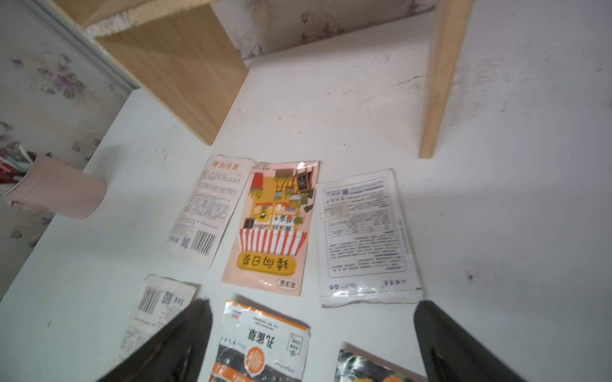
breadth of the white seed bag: 106 mm
